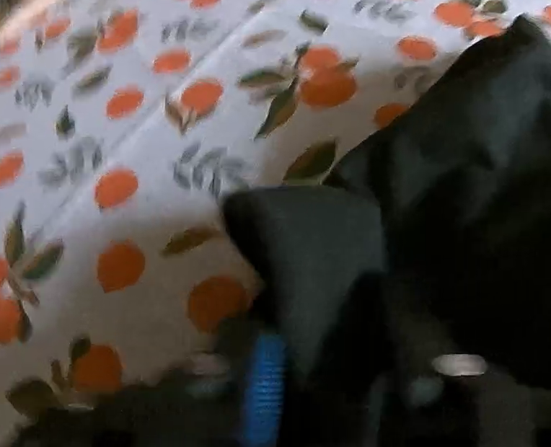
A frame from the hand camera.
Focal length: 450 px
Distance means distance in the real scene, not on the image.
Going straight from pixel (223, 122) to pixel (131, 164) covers 0.042m.
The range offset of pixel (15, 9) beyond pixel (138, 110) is 0.081m.
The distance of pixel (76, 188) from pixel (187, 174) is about 0.049m.
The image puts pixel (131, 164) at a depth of 0.176m.
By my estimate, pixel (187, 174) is 0.169m from the camera.
